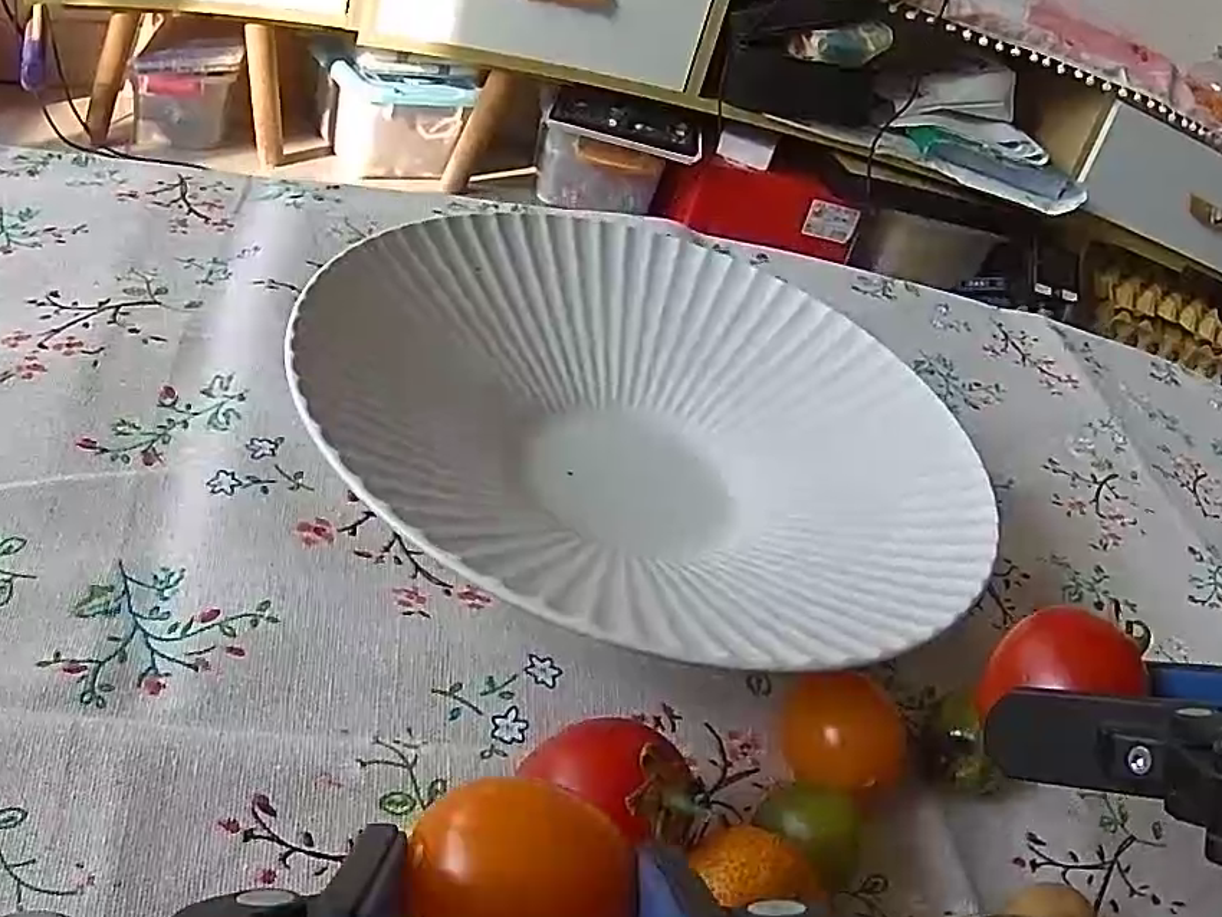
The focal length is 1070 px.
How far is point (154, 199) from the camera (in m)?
0.337
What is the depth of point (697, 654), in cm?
19.0
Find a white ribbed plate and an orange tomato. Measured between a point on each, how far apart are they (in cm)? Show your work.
White ribbed plate: at (610, 420), depth ≈ 28.9 cm
Orange tomato: at (841, 726), depth ≈ 21.0 cm
Gap in the image plane ≈ 8.6 cm
Depth gap = 28.9 − 21.0 = 7.9 cm
Total distance = √(gap in the image plane² + depth gap²) = √(8.6² + 7.9²) = 11.7 cm
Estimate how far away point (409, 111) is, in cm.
97.2
